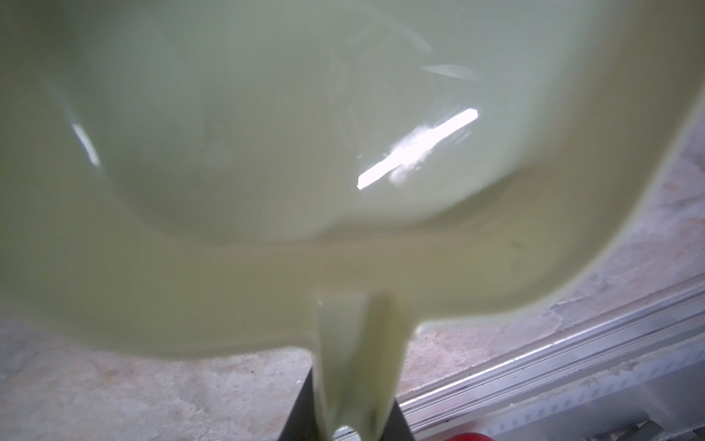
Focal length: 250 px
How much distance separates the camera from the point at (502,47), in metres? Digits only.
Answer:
0.054
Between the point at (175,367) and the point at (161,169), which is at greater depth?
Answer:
point at (175,367)
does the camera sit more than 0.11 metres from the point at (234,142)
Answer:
No.
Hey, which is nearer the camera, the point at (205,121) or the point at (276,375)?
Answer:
point at (205,121)
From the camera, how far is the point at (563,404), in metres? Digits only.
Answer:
0.208
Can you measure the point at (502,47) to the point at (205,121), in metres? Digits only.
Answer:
0.070
